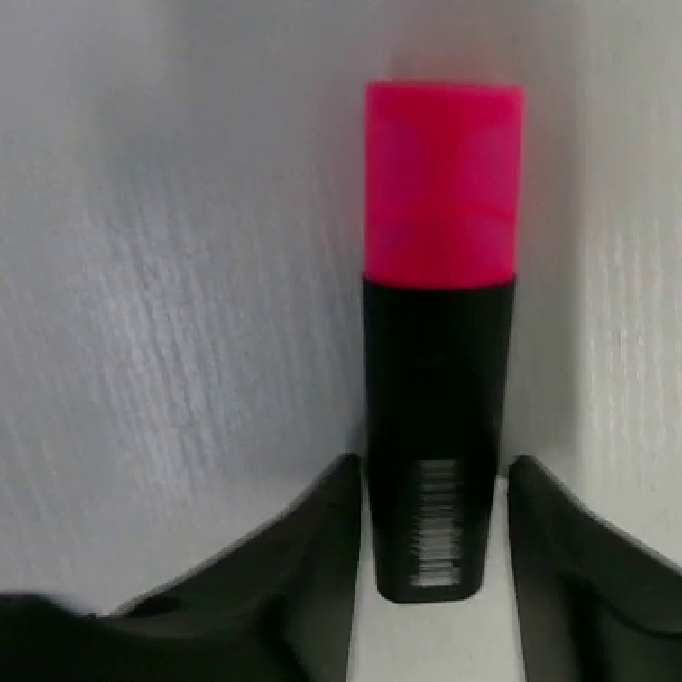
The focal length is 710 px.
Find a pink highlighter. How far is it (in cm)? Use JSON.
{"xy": [444, 141], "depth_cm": 10.9}
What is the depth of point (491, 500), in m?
0.14
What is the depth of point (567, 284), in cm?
13.7
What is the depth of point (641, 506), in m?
0.16
